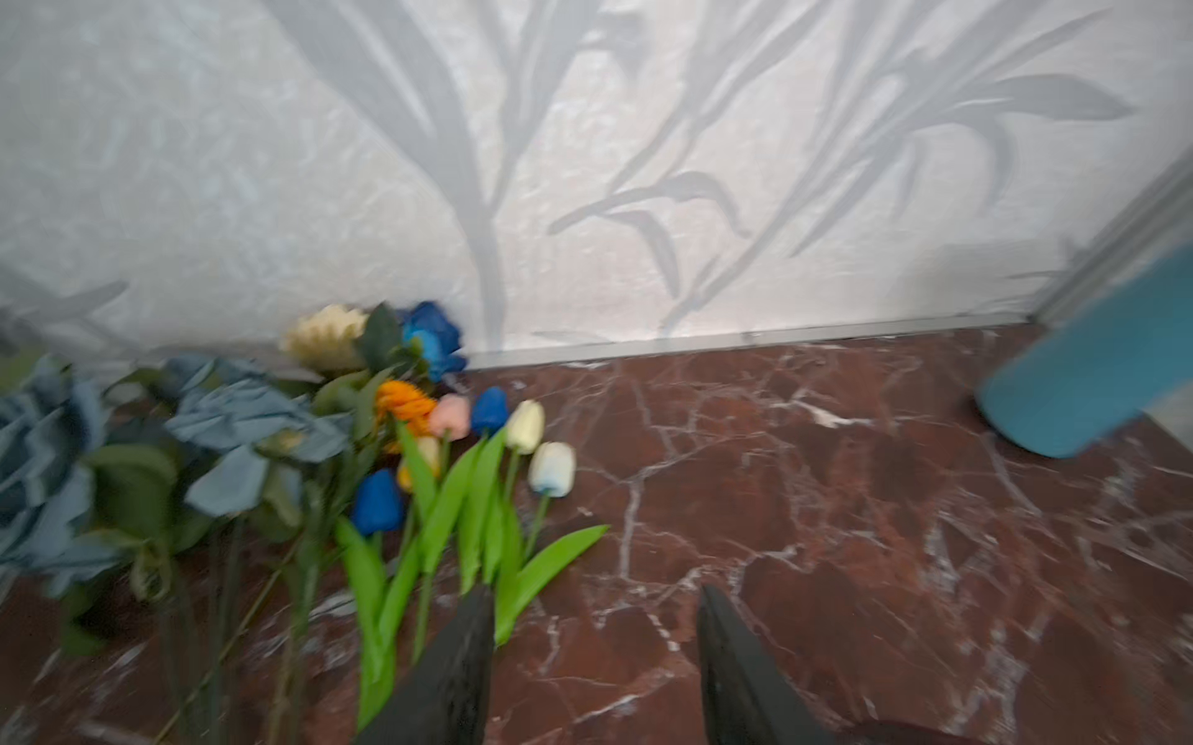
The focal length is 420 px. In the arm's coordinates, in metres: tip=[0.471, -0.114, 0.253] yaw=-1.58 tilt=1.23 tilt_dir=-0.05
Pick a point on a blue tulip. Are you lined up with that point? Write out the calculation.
Blue tulip: at (379, 513)
Going straight down, the gripper lands at: (546, 730)
Error right in the image ≈ -0.133 m
Error up in the image ≈ 0.115 m
Image right, in the arm's axes = (cos(yaw), sin(yaw)) = (cos(-1.58), sin(-1.58)) = (-0.009, -1.000)
Image up, in the arm's axes = (-sin(yaw), cos(yaw)) = (1.000, -0.009)
Move = error right × image right + error up × image up = -0.133 × (-0.009, -1.000) + 0.115 × (1.000, -0.009) = (0.116, 0.132) m
Goal = tip + move = (0.471, -0.114) + (0.116, 0.132) = (0.587, 0.018) m
Distance to move = √(0.116² + 0.132²) = 0.176 m
Lined up (within 0.02 m)? 0.176 ≥ 0.02, so no
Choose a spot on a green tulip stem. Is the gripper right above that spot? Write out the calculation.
Green tulip stem: at (544, 500)
Going straight down, the gripper lands at: (546, 730)
Error right in the image ≈ -0.012 m
Error up in the image ≈ 0.144 m
Image right, in the arm's axes = (cos(yaw), sin(yaw)) = (cos(-1.58), sin(-1.58)) = (-0.009, -1.000)
Image up, in the arm's axes = (-sin(yaw), cos(yaw)) = (1.000, -0.009)
Move = error right × image right + error up × image up = -0.012 × (-0.009, -1.000) + 0.144 × (1.000, -0.009) = (0.144, 0.011) m
Goal = tip + move = (0.471, -0.114) + (0.144, 0.011) = (0.615, -0.103) m
Distance to move = √(0.144² + 0.011²) = 0.144 m
Lined up (within 0.02 m)? 0.144 ≥ 0.02, so no
